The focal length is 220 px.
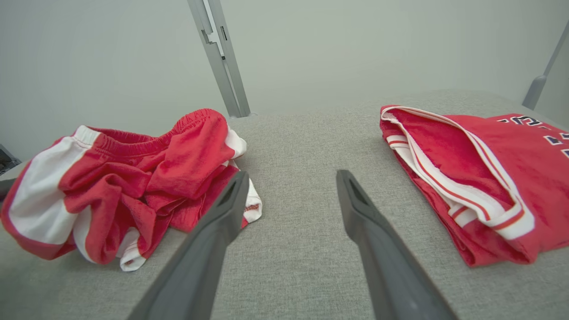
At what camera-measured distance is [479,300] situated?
5.65 inches

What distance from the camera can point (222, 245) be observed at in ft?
0.251

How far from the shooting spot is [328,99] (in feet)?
2.352

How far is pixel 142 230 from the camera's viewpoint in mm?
193

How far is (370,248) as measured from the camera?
0.071 meters

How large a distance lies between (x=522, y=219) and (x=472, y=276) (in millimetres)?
53

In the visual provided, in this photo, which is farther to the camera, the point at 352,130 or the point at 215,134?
the point at 352,130

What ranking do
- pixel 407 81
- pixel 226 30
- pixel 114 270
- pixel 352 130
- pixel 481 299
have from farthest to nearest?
pixel 407 81 > pixel 226 30 > pixel 352 130 > pixel 114 270 > pixel 481 299

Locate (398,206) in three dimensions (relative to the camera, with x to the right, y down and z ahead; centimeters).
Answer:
(11.0, 4.5, 20.7)

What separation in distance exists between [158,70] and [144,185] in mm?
609

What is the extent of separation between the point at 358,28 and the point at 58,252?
72.5cm

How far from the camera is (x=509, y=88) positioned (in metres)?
0.684

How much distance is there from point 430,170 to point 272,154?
0.184 m

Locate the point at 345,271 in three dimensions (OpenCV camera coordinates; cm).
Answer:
(5.0, 8.8, 17.1)

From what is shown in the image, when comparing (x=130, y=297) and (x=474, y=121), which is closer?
(x=130, y=297)

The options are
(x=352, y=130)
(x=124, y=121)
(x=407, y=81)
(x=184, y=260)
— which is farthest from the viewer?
(x=124, y=121)

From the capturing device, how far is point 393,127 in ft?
0.817

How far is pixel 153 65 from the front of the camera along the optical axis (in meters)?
0.663

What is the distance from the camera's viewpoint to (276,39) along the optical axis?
24.27 inches

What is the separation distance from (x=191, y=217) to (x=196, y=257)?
0.543 ft

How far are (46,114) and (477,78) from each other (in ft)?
4.868

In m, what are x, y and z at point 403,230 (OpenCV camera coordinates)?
(0.105, 0.062, 0.188)

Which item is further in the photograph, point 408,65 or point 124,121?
point 124,121
